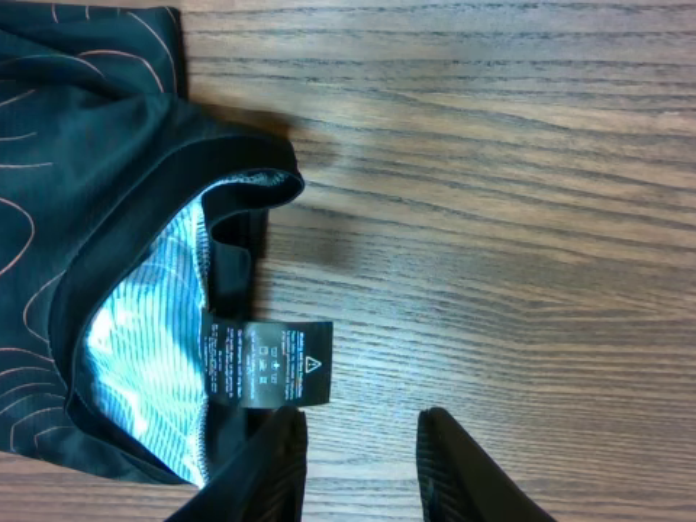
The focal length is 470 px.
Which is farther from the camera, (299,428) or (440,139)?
(440,139)

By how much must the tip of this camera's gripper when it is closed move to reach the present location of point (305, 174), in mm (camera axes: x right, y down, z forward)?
(-18, -66, 78)

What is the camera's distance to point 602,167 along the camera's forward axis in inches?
6.28

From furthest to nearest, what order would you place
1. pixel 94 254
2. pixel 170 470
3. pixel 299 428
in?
pixel 170 470
pixel 94 254
pixel 299 428

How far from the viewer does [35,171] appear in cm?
18.1

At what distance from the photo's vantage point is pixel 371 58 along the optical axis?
15.6 cm

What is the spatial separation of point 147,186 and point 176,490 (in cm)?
16.4

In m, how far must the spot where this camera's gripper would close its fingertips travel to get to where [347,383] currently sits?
0.113

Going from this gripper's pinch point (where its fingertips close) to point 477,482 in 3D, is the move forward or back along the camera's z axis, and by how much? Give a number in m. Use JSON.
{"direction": "back", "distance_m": 0.032}

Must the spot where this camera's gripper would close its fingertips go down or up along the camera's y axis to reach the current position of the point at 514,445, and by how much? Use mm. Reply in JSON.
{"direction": "down", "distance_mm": 49}

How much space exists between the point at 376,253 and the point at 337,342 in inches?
1.75

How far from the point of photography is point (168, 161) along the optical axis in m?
0.172

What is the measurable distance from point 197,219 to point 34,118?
2.74 inches

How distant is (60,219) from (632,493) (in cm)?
27.6

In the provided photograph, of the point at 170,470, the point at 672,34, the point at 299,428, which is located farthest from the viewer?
the point at 170,470

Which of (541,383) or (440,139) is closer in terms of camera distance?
(440,139)

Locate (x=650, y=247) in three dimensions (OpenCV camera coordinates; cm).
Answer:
(11.0, -0.5, 16.8)

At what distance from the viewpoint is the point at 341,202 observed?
17.6cm

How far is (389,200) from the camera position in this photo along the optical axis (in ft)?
0.568

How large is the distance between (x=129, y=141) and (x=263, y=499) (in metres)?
0.145

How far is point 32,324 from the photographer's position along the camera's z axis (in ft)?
0.691

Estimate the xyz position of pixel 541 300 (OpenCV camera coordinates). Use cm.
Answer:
(7.5, 1.6, 18.1)

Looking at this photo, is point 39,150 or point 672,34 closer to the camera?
point 672,34

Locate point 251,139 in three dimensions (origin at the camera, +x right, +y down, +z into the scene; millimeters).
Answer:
(-34, -42, 166)

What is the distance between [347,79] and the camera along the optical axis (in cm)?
15.9

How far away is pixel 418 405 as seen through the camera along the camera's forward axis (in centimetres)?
20.7

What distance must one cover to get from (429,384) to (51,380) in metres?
0.175
